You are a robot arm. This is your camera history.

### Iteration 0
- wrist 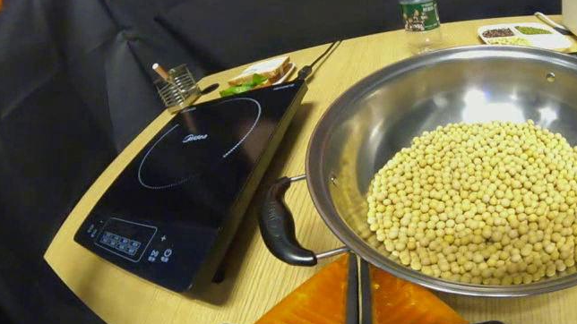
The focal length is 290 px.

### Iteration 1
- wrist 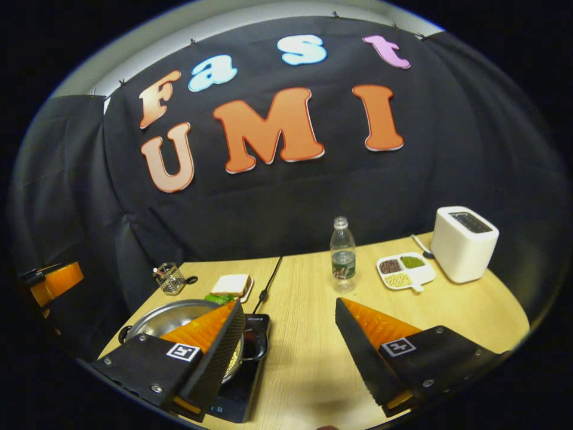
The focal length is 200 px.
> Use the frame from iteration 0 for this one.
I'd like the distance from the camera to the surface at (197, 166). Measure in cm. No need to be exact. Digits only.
30
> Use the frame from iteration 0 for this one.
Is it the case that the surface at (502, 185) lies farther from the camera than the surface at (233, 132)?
No.
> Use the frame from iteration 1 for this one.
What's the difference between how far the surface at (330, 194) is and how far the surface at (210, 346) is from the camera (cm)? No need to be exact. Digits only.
57
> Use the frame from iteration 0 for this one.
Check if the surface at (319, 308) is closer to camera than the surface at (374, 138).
Yes.
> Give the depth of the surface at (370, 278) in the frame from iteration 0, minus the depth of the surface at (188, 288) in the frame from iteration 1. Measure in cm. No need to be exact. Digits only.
-43
